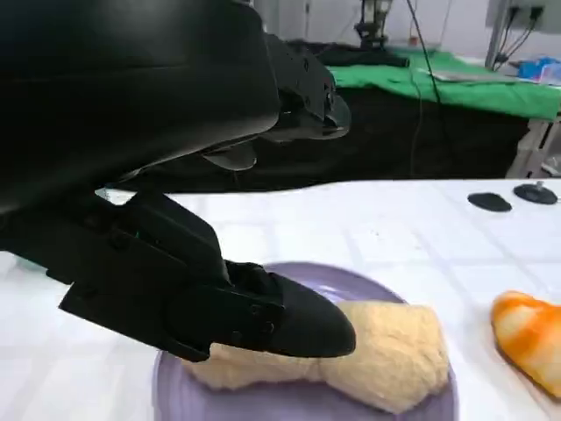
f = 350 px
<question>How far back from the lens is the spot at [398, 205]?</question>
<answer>48.1 centimetres</answer>
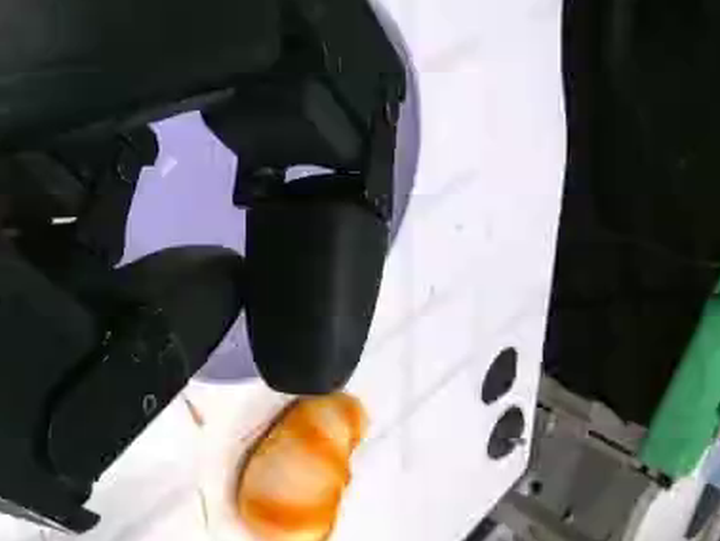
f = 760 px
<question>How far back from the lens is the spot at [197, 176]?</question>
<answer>33.8 centimetres</answer>
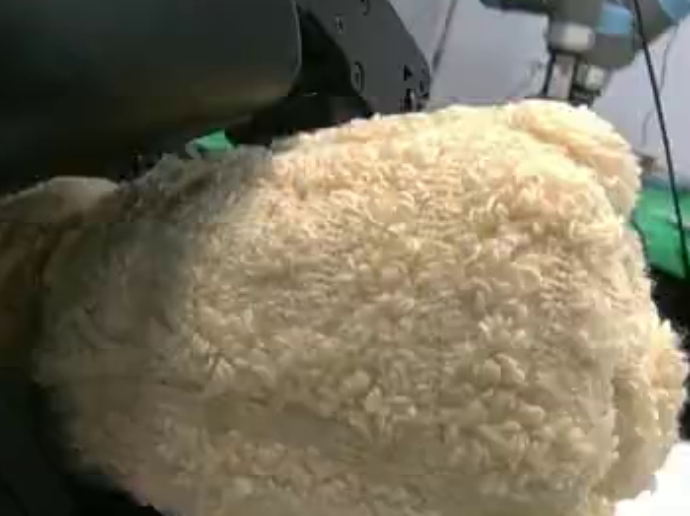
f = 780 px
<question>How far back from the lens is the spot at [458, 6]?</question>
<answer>191.6 centimetres</answer>
